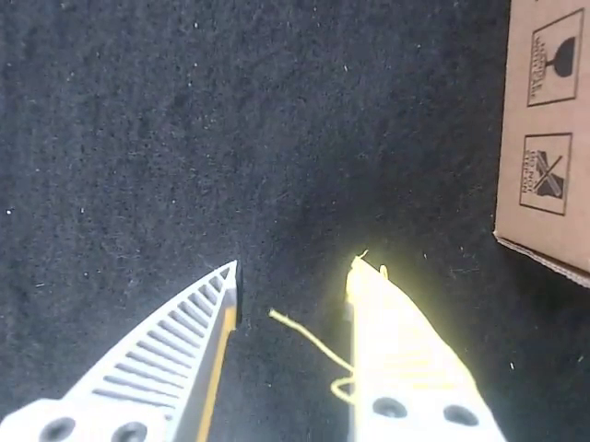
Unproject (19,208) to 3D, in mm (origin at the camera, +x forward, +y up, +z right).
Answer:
(151, 2, -95)

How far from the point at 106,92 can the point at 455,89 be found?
0.121m

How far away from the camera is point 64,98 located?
0.146 m

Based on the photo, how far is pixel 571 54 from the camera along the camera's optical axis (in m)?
0.110

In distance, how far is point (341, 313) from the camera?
157 mm

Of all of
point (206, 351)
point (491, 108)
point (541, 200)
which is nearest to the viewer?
point (206, 351)

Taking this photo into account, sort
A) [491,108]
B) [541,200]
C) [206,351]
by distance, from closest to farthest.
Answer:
[206,351] → [541,200] → [491,108]

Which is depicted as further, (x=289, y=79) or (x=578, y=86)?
(x=289, y=79)

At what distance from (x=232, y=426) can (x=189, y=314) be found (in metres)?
0.082

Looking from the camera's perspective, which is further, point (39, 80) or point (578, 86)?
point (39, 80)

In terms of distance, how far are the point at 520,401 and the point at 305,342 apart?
0.088 meters

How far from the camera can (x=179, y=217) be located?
0.498ft

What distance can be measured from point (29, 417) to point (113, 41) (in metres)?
0.119

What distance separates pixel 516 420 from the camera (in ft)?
0.543

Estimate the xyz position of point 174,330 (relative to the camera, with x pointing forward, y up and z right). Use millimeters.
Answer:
(98, -27, -26)

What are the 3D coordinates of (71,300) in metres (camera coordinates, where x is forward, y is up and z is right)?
(0.157, -0.032, -0.079)

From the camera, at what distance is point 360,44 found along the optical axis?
5.64 inches

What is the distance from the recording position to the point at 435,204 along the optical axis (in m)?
0.152

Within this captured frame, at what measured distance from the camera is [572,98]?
0.110 m

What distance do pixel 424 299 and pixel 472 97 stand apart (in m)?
0.075

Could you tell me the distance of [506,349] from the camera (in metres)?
0.161

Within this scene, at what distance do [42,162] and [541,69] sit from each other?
0.540 ft

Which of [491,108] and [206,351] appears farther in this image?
[491,108]
